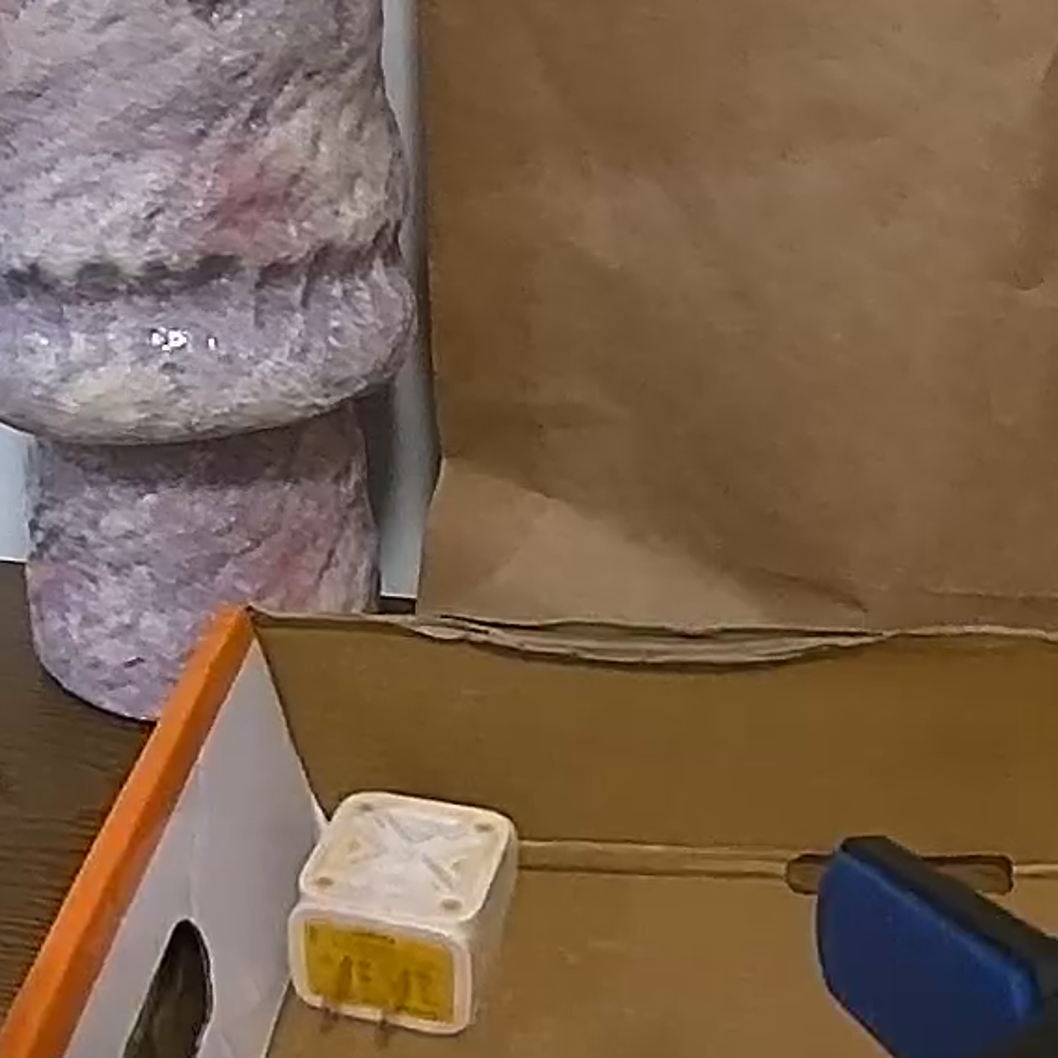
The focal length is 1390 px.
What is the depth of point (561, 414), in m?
0.390
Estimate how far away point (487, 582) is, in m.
0.404
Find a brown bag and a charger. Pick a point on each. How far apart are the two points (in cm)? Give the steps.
Brown bag: at (788, 198), depth ≈ 34.0 cm
Charger: at (401, 915), depth ≈ 27.3 cm
Offset in the image plane ≈ 19.0 cm
Depth offset = 34.0 - 27.3 = 6.7 cm
Total distance = √(offset in the image plane² + depth offset²) = √(19.0² + 6.7²) = 20.1 cm
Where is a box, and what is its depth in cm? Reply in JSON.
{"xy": [108, 887], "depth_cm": 22.5}
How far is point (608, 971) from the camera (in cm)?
29.9
